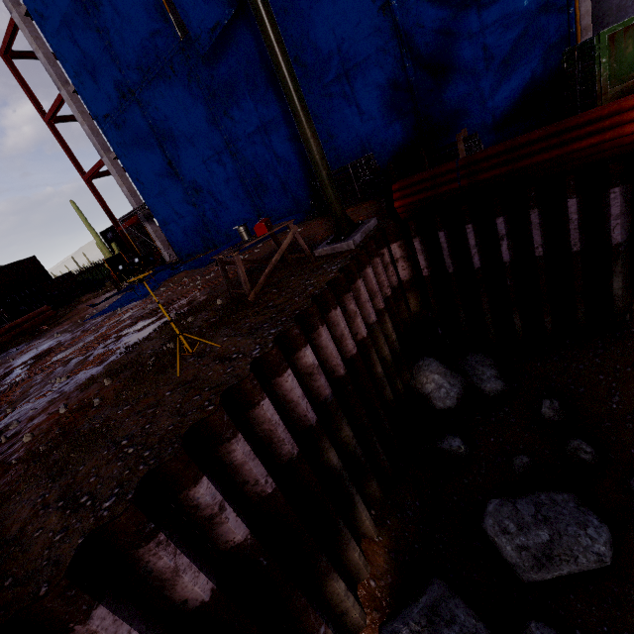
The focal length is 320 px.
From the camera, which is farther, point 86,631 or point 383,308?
point 383,308

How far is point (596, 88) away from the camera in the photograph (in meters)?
6.27

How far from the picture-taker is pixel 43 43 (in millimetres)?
18812

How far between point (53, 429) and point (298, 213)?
1136cm

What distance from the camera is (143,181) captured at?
712 inches

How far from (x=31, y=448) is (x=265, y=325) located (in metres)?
3.39

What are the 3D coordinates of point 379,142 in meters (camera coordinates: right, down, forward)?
(2.25, -6.27, 11.36)

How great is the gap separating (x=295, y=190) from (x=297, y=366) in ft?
37.8

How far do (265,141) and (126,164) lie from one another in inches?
390

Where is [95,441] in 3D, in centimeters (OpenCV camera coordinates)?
(-249, 140, 357)

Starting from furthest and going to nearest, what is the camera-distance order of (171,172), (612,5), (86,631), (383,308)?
(171,172) → (612,5) → (383,308) → (86,631)

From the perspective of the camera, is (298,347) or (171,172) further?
(171,172)

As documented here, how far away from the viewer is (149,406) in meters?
3.85

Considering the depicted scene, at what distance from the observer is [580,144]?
470 centimetres

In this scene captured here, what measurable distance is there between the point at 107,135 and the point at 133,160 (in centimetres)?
189

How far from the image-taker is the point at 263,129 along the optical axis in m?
13.1

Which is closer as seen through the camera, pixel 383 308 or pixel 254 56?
pixel 383 308

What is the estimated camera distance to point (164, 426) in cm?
329

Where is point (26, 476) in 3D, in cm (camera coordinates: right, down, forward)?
(-319, 175, 347)

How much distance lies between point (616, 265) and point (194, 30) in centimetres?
1509

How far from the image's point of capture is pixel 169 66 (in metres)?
13.5

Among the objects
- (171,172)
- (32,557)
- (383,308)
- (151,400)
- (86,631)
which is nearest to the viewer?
(86,631)

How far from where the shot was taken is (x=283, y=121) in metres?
12.5
